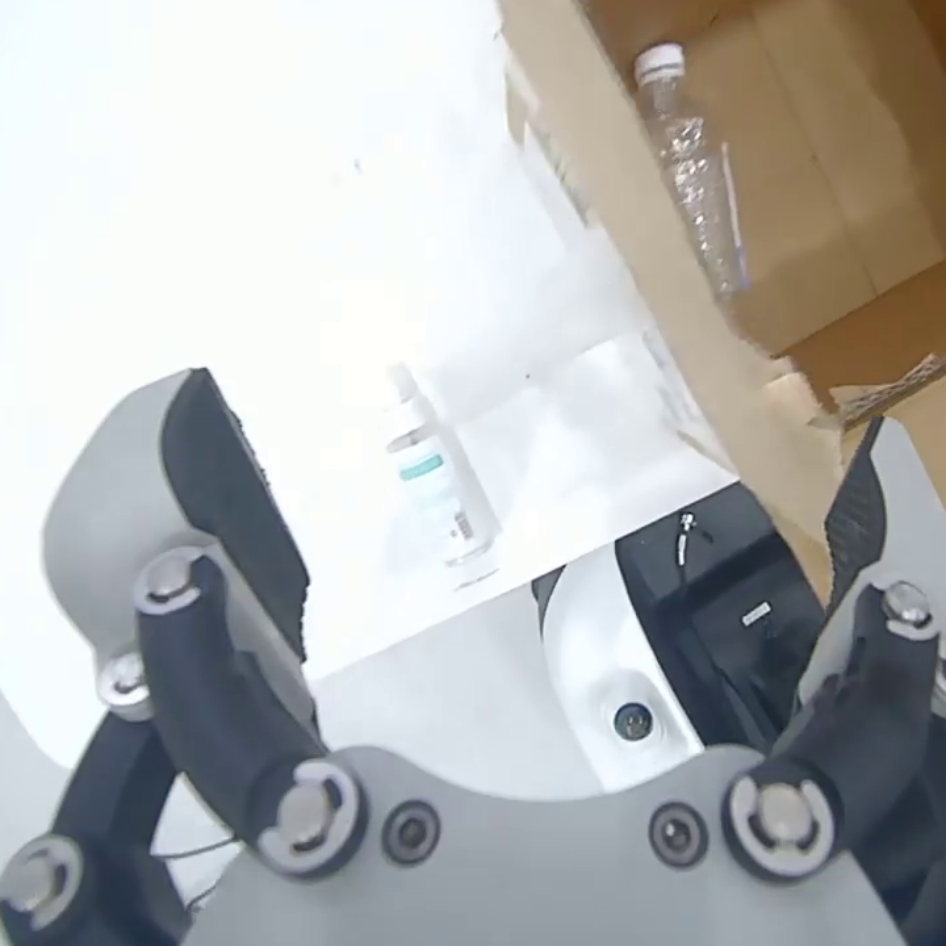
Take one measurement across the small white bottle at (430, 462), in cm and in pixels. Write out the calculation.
True size ≈ 12.4 cm
Edges: (393, 388), (476, 555)
Size in the image = √((476 - 393)² + (555 - 388)²) = 186 px
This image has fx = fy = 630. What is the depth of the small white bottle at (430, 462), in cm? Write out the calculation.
Depth = focal length × true size / size in the image = 630 × 12.4 / 186 = 42.0 cm
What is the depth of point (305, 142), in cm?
41.5
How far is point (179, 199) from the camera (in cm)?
41.3
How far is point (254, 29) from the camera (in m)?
0.402
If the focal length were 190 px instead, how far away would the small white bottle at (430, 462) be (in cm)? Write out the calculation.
Depth = focal length × true size / size in the image = 190 × 12.4 / 186 = 12.7 cm
